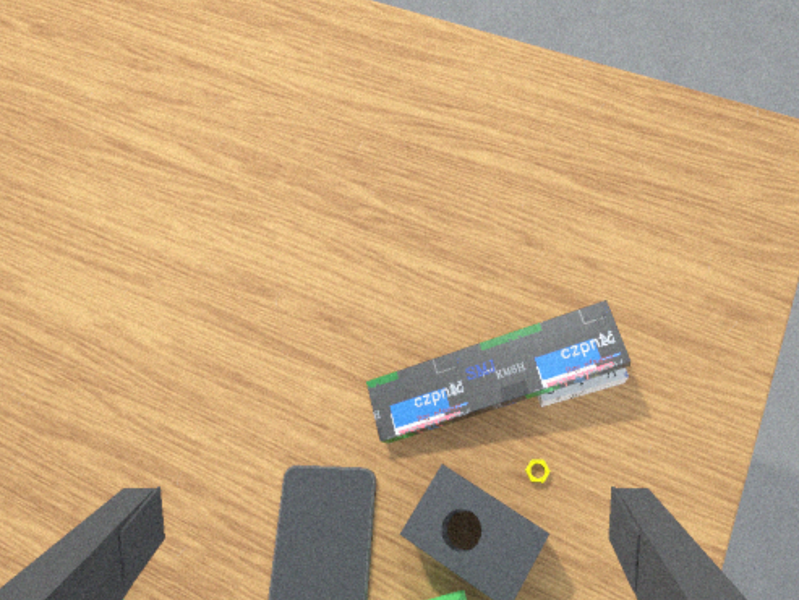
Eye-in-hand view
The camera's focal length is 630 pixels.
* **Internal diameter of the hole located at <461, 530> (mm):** 27
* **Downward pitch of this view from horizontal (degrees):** 68
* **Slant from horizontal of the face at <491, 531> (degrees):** 0
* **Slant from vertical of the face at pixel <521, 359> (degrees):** 80
